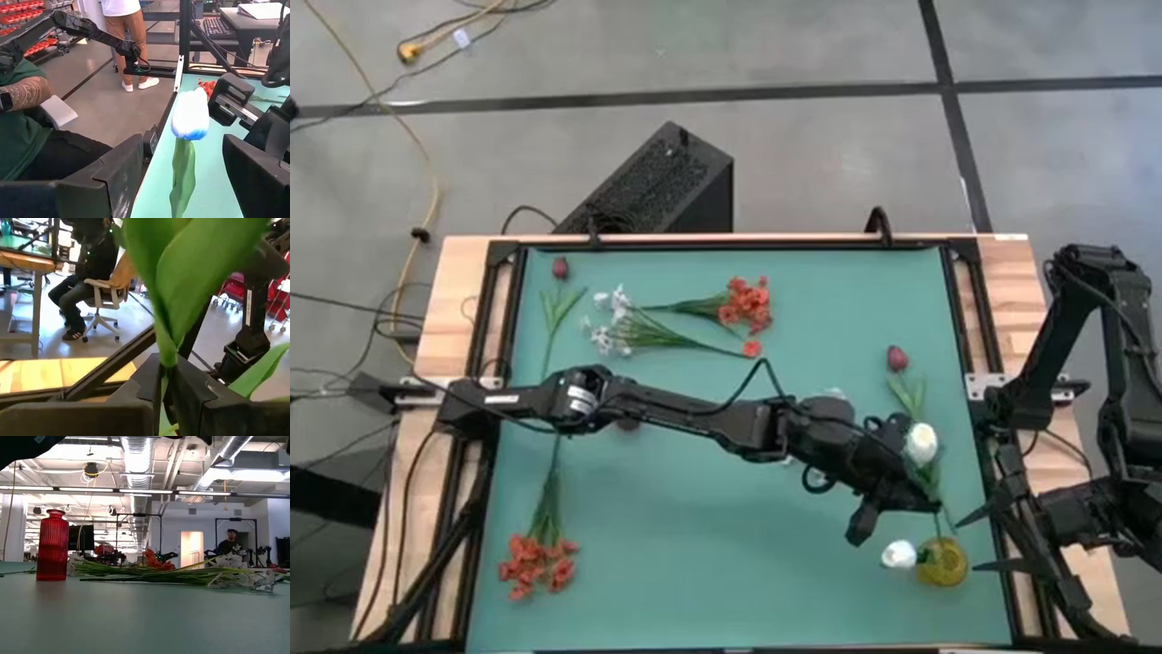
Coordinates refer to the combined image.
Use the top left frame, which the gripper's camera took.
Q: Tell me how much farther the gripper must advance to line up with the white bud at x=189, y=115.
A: 0.031 metres
